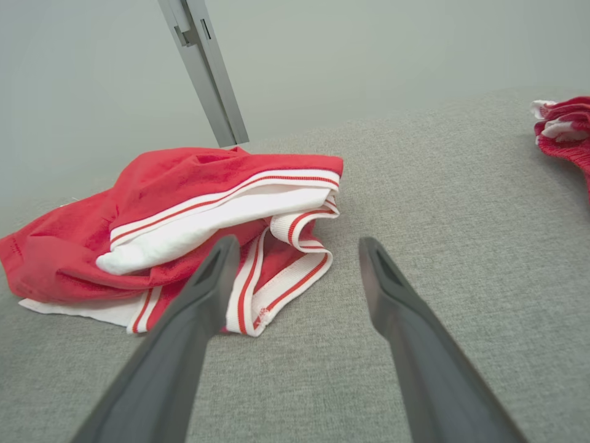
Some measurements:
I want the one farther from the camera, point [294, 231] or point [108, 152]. point [108, 152]
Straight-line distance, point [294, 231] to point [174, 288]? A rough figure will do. 92 mm
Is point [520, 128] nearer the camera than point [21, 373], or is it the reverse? point [21, 373]
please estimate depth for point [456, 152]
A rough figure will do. 274 mm
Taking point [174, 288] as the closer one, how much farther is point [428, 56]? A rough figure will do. 413 mm
